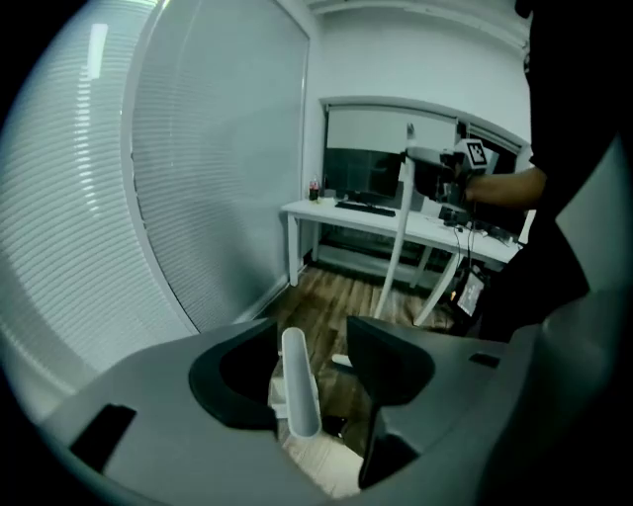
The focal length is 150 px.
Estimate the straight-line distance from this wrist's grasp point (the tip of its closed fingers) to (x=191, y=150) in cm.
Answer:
70.9

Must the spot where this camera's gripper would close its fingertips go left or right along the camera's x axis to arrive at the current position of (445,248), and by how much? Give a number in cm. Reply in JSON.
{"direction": "right", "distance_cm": 73.9}

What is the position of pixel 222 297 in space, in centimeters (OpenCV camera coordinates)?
(-51.9, 26.1, 72.8)

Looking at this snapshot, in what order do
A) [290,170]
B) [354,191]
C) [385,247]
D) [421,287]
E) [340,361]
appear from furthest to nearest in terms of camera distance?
[385,247], [421,287], [354,191], [290,170], [340,361]

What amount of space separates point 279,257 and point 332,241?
3.297 ft

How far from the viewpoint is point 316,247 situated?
162.1cm

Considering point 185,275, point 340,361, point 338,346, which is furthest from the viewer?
point 338,346

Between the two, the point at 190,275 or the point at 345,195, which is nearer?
the point at 190,275

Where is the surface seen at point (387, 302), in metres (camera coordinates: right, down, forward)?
(0.614, 0.447, 1.173)

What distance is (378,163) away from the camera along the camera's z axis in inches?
37.71

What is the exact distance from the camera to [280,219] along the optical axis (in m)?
1.056

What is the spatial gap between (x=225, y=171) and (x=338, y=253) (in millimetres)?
1409

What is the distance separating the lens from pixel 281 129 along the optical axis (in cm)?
79.3

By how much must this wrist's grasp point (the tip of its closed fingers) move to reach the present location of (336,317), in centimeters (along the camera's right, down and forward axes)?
(14.7, 44.1, 93.2)

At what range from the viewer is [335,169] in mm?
1109

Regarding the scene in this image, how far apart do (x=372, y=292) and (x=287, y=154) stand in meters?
1.312

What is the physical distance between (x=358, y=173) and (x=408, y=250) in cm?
124.1

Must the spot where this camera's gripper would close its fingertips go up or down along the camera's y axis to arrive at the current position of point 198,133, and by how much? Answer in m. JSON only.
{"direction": "up", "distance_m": 0.508}

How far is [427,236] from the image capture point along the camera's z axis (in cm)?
70.3

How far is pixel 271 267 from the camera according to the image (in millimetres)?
1098

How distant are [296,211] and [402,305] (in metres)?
1.153

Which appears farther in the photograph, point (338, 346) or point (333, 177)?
point (333, 177)

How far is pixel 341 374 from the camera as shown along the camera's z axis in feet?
2.312

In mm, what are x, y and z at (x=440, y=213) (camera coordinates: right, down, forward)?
(1144, -341, 1112)

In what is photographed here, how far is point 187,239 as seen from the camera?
0.497 meters

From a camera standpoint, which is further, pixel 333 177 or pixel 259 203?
pixel 333 177

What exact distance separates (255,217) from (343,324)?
92.6 cm
